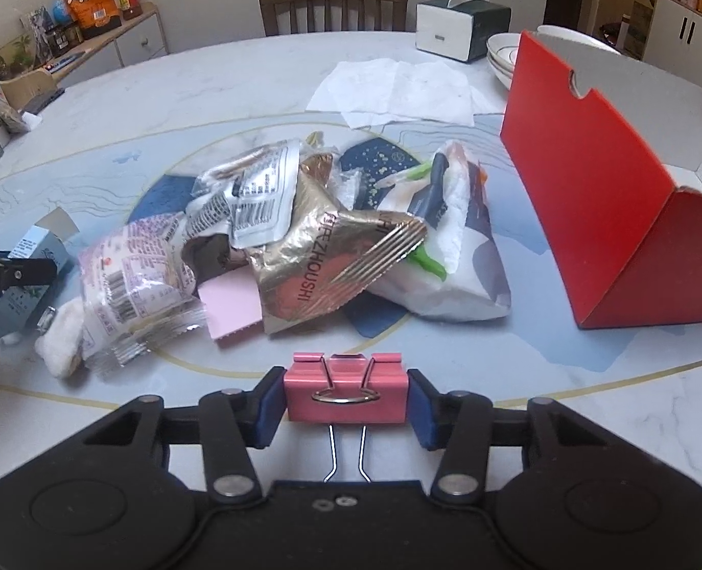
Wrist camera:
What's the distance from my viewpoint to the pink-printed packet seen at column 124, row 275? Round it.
roughly 7 in

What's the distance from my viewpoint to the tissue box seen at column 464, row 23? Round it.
roughly 15 in

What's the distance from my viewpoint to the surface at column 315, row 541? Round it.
roughly 2 in

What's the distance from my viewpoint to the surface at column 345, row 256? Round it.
roughly 7 in

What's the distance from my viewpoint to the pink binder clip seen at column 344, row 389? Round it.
roughly 5 in

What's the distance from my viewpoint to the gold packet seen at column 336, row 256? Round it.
roughly 7 in

